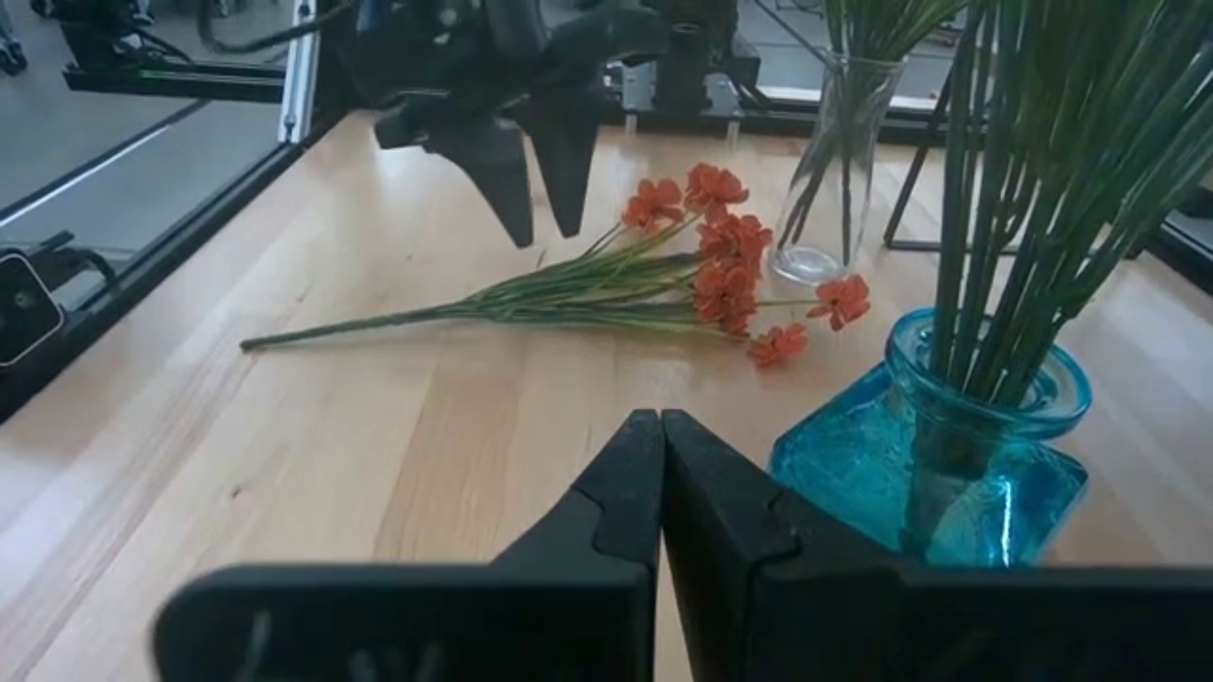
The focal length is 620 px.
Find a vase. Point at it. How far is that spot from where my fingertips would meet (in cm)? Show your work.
Where the fingertips would meet: pixel (666, 445), depth ≈ 10.9 cm
Vase: pixel (823, 216), depth ≈ 40.1 cm
Forward = object depth - fingertip depth = 40.1 - 10.9 = 29.2 cm
Right of the fingertips ≈ 13.1 cm
Down from the fingertips ≈ -9.9 cm
Total distance = √(forward² + right² + down²) = √(29.2² + 13.1² + (-9.9)²) = 33.5 cm
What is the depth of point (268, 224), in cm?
43.8
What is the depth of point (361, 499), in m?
0.26
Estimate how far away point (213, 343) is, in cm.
33.0
